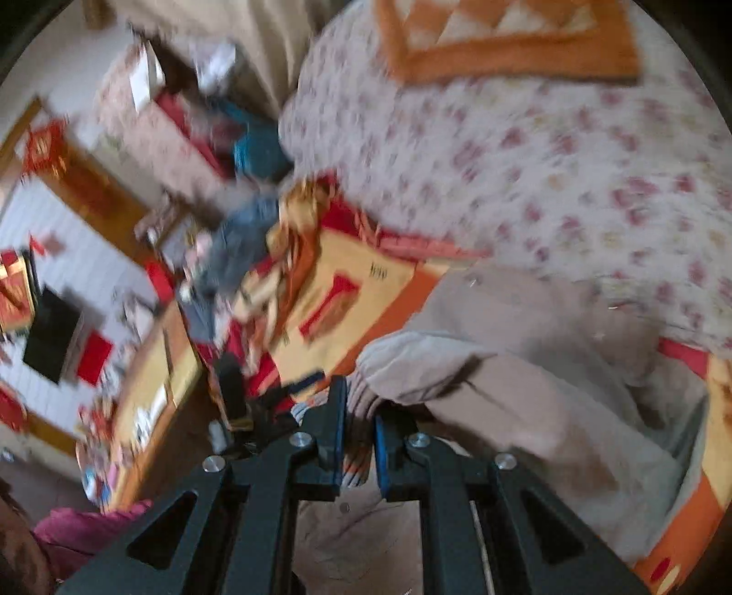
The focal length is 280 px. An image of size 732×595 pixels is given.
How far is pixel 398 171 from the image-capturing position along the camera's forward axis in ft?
1.61

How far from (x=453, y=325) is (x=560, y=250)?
0.610 feet

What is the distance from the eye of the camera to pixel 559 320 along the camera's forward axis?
0.868 feet

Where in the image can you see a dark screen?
(50, 339)

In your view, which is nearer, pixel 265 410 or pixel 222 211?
pixel 265 410

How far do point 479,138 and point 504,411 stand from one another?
1.308ft

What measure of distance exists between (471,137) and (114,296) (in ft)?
7.59

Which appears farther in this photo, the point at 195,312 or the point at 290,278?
the point at 195,312

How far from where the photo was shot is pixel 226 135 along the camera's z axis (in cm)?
81.0

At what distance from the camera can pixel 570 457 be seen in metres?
0.06

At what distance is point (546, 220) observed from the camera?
296 millimetres

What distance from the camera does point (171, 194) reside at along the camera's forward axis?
4.422 feet

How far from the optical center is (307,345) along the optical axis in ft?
1.69

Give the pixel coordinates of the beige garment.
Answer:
(526, 365)

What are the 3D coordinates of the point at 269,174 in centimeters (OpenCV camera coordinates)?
(-33.4, -54.4, 97.8)

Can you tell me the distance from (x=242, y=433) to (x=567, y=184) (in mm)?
478

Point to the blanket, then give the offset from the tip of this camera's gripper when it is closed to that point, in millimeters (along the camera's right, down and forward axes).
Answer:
[343,274], offset (-23, -117, 469)

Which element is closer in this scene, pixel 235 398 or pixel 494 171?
pixel 235 398

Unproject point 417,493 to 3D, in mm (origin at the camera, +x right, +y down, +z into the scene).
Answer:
(17, 50, 65)

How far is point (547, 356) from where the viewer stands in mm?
255
